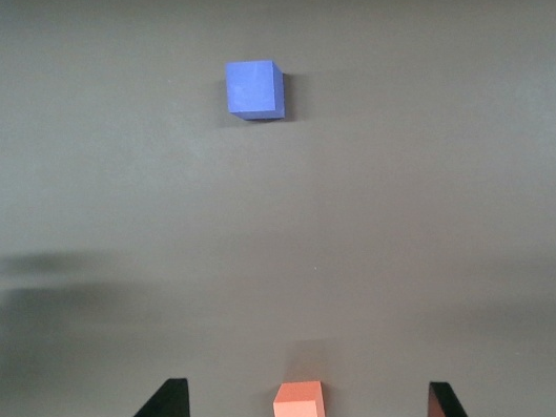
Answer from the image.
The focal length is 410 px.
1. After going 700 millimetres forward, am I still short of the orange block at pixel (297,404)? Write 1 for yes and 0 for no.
0
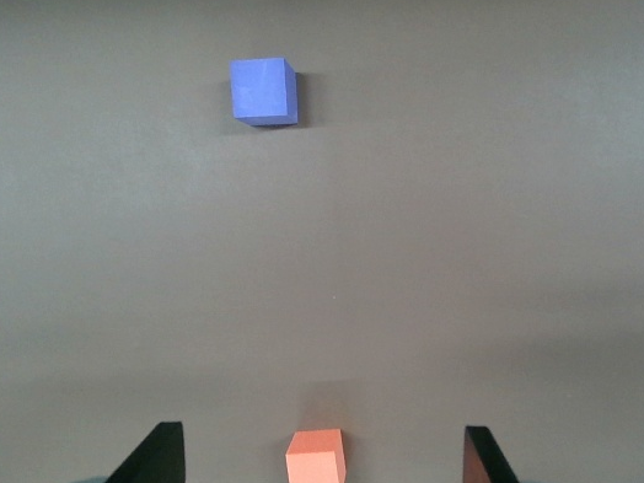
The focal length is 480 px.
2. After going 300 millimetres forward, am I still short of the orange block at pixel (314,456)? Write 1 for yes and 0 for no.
1
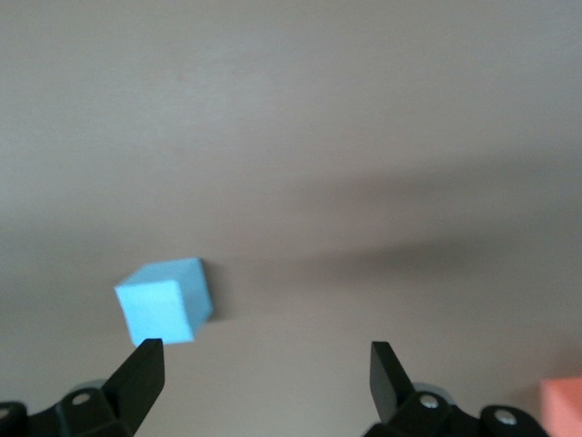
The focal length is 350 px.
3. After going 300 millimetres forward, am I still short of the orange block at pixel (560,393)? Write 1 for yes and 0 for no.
0
